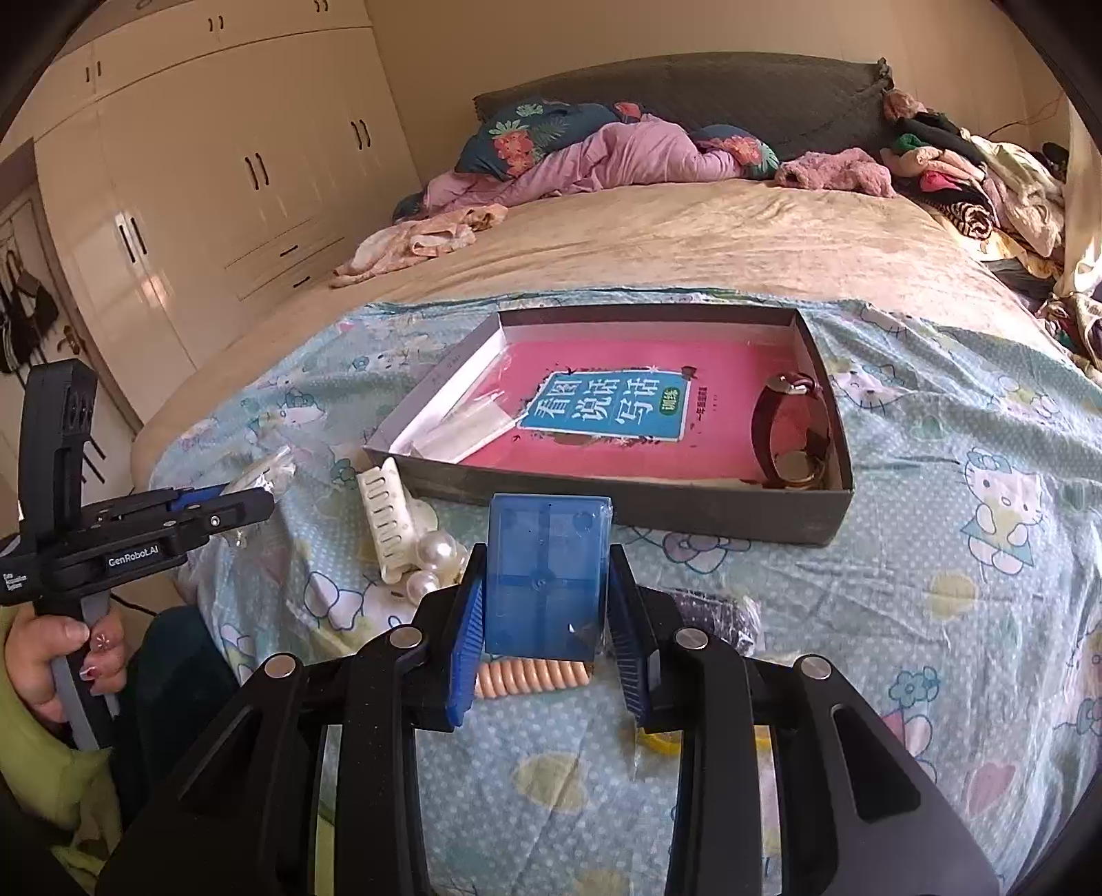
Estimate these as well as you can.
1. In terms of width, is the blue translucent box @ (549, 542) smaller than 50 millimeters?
yes
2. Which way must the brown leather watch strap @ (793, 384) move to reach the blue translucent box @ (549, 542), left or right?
left
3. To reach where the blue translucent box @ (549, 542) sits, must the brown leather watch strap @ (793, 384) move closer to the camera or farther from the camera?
closer
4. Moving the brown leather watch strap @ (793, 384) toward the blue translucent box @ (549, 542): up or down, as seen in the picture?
down
